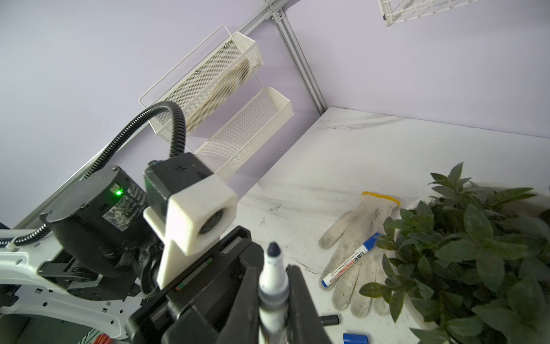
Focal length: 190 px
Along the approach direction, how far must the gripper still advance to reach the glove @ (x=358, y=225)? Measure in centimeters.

24 centimeters.

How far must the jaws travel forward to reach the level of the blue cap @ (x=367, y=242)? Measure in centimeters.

20 centimeters more.

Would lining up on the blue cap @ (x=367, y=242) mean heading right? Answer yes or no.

yes

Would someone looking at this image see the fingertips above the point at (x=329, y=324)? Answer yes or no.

Yes.

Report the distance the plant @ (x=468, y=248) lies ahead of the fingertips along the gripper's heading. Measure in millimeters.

About 33 millimeters.

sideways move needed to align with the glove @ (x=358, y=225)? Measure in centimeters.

My estimate is 18 centimeters right.

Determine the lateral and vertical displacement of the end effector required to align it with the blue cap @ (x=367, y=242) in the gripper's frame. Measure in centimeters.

It's 18 centimeters right and 20 centimeters down in the gripper's frame.

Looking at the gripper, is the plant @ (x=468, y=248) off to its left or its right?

It's right for the plant @ (x=468, y=248).

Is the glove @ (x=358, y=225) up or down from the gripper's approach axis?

To aim directly at the glove @ (x=358, y=225), the end effector must shift, in its own frame, down.

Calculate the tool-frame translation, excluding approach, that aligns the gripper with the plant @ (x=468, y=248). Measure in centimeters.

The in-plane displacement from the gripper axis to the plant @ (x=468, y=248) amounts to 14 centimeters right and 2 centimeters down.

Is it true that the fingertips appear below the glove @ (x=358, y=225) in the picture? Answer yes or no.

Yes.

